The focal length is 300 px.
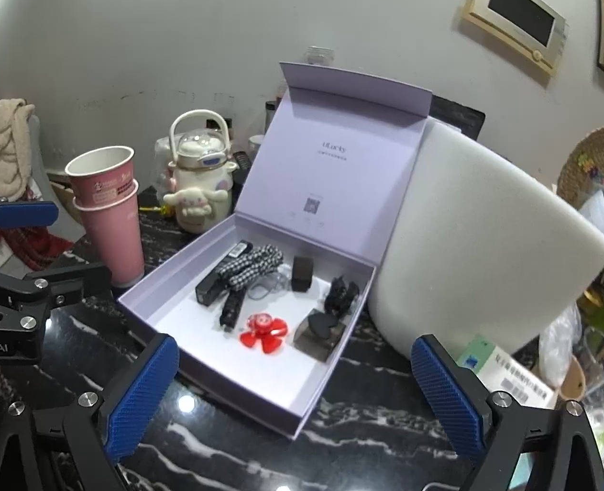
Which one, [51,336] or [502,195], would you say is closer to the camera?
[502,195]

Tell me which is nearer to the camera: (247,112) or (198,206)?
(198,206)

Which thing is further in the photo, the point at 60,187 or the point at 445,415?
the point at 60,187

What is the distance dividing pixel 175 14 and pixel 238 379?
75.7 cm

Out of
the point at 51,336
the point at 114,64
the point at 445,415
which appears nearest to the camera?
the point at 445,415

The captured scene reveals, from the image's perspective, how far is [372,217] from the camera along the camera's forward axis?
1.227ft

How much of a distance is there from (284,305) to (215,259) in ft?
0.423

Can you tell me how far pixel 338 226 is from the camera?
15.18 inches

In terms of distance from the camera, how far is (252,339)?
0.315 m

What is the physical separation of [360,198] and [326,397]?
24.7 centimetres

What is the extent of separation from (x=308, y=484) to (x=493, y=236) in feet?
0.887

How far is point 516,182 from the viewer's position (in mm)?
185

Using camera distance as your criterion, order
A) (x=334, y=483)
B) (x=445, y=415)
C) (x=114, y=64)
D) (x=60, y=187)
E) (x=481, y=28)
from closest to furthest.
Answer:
(x=445, y=415) → (x=334, y=483) → (x=481, y=28) → (x=114, y=64) → (x=60, y=187)

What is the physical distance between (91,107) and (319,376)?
0.957m

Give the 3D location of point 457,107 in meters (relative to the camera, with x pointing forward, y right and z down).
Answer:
(0.330, 0.213, -0.189)

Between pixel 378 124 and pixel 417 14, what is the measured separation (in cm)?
30.2

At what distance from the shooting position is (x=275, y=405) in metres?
0.210

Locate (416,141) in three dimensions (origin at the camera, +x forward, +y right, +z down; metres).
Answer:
(0.365, 0.157, -0.142)

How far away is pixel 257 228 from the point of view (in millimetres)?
424

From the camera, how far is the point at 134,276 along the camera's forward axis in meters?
0.354

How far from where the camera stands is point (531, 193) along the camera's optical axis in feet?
0.571

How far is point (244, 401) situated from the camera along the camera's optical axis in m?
0.234

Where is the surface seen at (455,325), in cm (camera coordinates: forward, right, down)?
(27.0, 16.0, 8.2)
